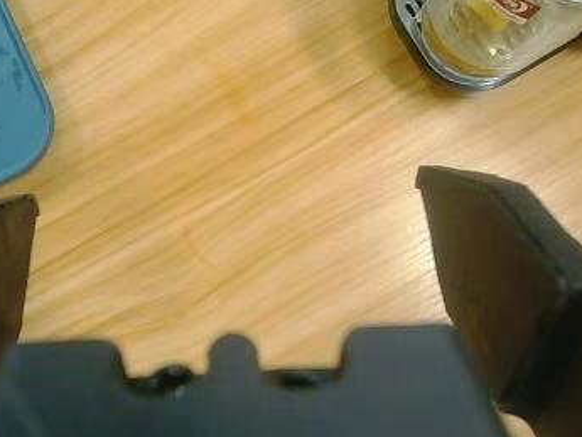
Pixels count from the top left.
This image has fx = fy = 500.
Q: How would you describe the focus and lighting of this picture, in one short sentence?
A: The scene is brightly lit but soft and slightly blurry, especially on the near parts of the gripper.
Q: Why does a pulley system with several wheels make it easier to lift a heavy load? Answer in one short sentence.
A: It spreads the load over several rope sections, so less pulling force is needed.
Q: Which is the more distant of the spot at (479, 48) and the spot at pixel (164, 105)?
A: the spot at pixel (164, 105)
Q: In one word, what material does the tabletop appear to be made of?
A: Wood
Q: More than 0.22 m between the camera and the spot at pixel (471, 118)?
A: yes
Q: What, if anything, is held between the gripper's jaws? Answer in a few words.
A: Nothing, the jaws are empty
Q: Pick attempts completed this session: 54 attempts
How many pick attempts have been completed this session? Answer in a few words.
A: 54 attempts
